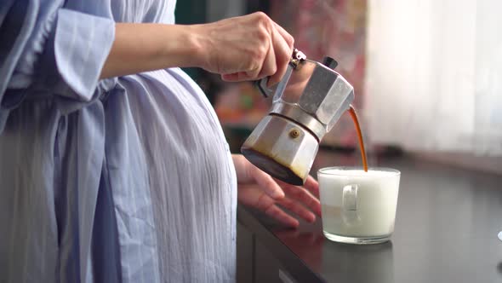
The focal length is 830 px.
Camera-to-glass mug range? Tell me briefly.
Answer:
Its depth is about 90.4 cm.
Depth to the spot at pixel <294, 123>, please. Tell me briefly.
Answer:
Roughly 85.0 cm.
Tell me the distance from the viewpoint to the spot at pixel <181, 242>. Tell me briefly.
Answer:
The depth is 87.5 cm.
